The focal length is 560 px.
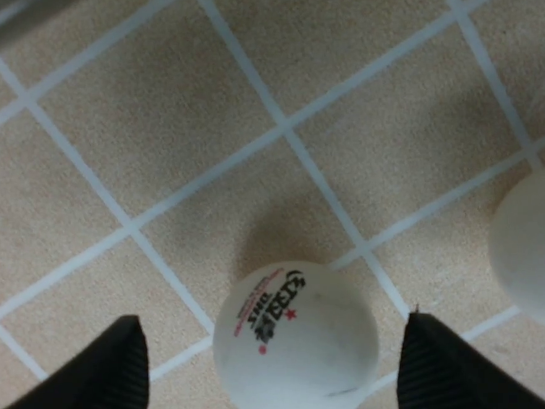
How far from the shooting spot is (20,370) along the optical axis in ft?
0.510

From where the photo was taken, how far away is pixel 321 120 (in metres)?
0.138

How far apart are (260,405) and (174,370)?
4.6cm

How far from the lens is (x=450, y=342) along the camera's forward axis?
0.329ft

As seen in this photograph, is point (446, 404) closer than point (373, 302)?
Yes

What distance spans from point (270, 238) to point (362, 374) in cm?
4.3

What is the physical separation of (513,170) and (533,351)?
5.5 cm

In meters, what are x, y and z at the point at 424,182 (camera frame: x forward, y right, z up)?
(0.144, 0.039, 0.006)

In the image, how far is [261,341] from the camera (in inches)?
4.59

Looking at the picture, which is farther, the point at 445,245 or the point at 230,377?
the point at 445,245

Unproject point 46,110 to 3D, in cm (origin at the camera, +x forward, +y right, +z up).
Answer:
(13.4, -5.4, 2.3)

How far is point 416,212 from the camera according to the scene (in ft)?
0.481

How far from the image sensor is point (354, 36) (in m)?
0.132

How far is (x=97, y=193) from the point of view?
0.463 ft

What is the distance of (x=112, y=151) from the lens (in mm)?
138

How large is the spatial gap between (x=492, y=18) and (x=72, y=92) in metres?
0.100

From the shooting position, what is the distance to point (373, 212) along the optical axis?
146 mm

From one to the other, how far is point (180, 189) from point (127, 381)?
5.5cm

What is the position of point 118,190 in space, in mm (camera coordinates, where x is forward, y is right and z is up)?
(141, -39, 3)

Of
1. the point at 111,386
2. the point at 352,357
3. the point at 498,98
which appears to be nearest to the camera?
the point at 111,386

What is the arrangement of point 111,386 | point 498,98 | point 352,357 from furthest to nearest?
point 498,98 → point 352,357 → point 111,386

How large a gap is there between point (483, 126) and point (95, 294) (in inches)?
4.30

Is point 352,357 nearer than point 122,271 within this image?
Yes
